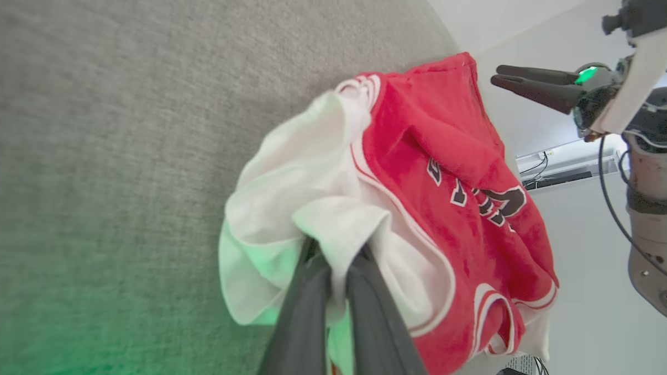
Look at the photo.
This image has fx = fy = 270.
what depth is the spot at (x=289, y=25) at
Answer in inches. 4.8
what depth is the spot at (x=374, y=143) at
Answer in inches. 5.5
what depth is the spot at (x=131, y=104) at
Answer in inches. 3.0
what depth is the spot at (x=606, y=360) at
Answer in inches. 38.5
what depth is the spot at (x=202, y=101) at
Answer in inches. 3.5
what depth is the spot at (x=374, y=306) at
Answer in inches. 2.5
